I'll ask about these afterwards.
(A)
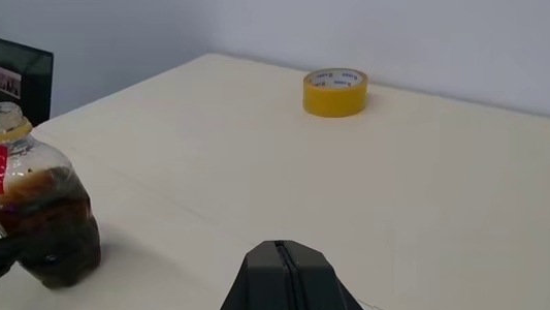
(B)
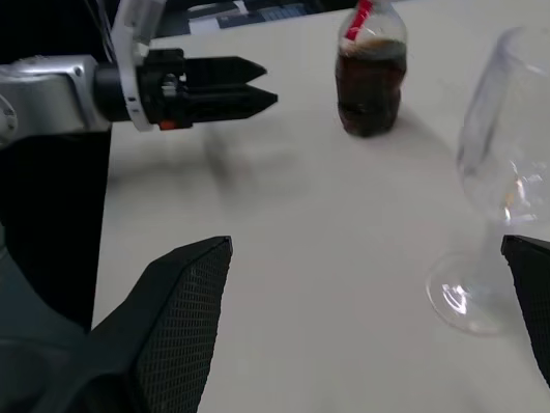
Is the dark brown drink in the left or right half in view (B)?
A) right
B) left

A)

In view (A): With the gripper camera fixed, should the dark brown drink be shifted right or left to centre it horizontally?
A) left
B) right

B)

